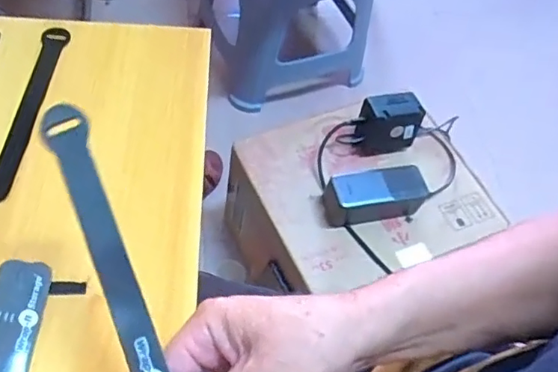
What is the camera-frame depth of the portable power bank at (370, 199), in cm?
75.0
